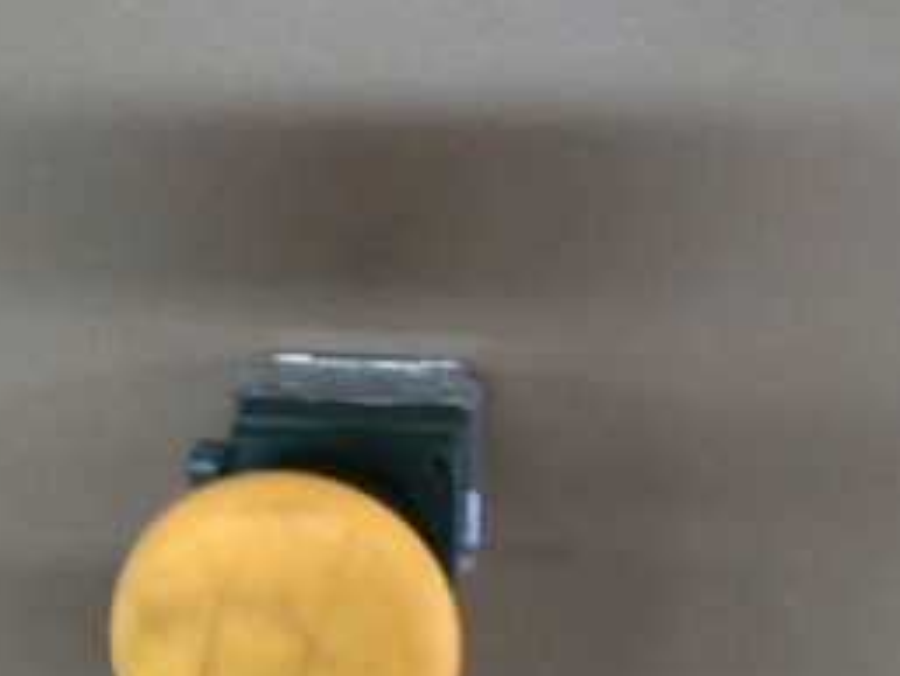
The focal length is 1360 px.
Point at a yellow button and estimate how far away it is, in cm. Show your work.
Location: (288, 639)
Opposite edges: (113, 639), (460, 639)
Apparent size = 460 − 113 = 347 px
True size ≈ 3.8 cm
Distance from the camera = focal length × true size / apparent size = 1360 × 3.8 / 347 = 14.9 cm
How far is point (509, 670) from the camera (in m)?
0.233
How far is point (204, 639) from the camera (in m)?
0.146
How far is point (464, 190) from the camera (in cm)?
21.7
